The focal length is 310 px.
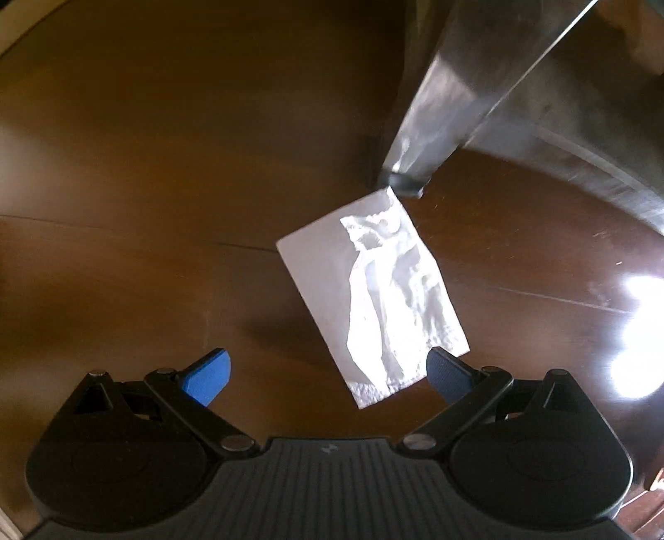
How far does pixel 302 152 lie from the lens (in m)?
0.20

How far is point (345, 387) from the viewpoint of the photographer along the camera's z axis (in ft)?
0.66

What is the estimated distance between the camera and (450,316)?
0.648ft

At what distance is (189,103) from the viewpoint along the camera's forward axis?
193mm

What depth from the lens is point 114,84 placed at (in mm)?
191

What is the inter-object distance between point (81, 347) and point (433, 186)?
0.30 meters

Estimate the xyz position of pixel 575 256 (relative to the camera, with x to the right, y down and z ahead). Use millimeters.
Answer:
(206, -16, 199)

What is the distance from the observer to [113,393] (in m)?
0.07

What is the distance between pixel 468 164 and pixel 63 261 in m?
0.34

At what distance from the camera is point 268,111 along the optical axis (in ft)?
0.64

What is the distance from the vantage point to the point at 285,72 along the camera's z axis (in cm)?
19.5

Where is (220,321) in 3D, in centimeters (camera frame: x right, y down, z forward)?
(-7.3, 3.0, 19.7)

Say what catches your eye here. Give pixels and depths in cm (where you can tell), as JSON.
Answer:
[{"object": "metal leg", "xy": [435, 124]}, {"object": "dark wooden floor", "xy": [145, 175], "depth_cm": 19.4}]

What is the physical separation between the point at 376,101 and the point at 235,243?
0.465ft

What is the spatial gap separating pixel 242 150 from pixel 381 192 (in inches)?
3.90
